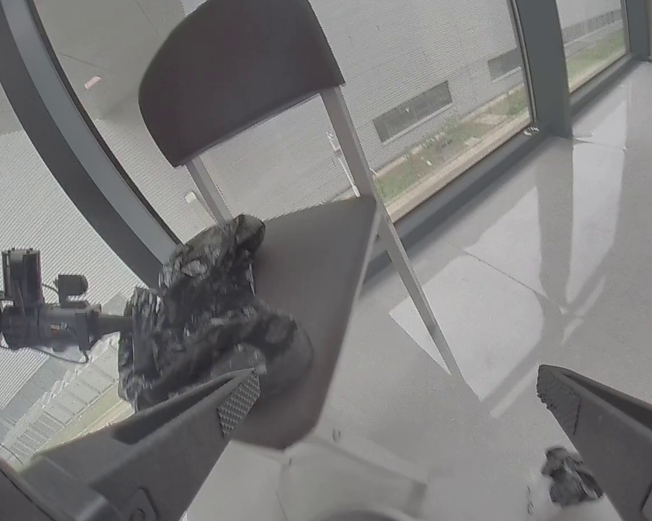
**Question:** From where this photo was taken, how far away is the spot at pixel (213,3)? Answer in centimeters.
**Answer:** It's 33.3 cm away.

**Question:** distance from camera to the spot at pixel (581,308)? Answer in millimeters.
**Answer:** Approximately 518 mm.

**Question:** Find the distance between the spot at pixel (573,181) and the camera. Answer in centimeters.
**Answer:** About 76.8 cm from the camera.

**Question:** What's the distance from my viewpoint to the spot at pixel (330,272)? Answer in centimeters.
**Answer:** It's 36.2 cm away.

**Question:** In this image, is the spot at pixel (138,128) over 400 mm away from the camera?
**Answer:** yes

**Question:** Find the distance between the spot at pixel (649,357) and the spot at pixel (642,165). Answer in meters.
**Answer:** Roughly 0.765 m in a straight line.

